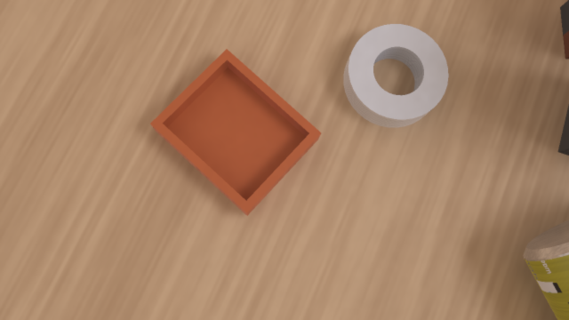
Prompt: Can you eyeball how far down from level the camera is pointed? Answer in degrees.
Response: 78

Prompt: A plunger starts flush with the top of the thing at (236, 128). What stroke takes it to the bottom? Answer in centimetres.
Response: 1.3

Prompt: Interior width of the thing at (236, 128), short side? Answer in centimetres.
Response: 5.5

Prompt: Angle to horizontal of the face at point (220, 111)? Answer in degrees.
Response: 0

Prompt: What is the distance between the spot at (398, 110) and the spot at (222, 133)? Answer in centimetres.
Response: 10.9

